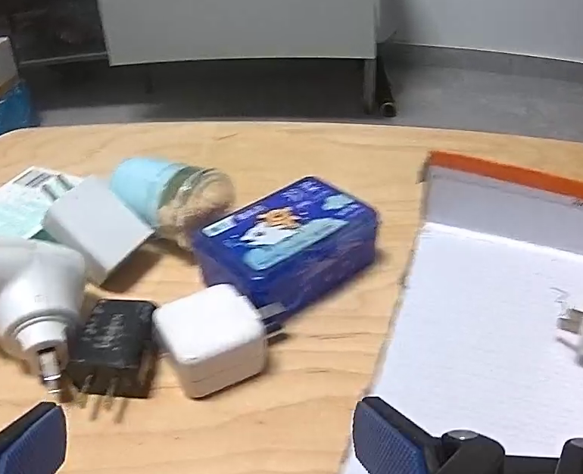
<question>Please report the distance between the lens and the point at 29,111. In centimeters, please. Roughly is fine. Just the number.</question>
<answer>132</answer>
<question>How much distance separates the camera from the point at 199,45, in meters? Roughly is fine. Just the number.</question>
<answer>1.15</answer>
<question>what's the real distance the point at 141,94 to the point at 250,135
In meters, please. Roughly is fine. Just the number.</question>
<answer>1.15</answer>
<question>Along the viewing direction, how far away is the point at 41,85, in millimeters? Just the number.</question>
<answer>1522</answer>
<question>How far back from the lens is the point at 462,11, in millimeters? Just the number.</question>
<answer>1506</answer>
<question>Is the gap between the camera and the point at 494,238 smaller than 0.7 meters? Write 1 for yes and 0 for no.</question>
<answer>1</answer>
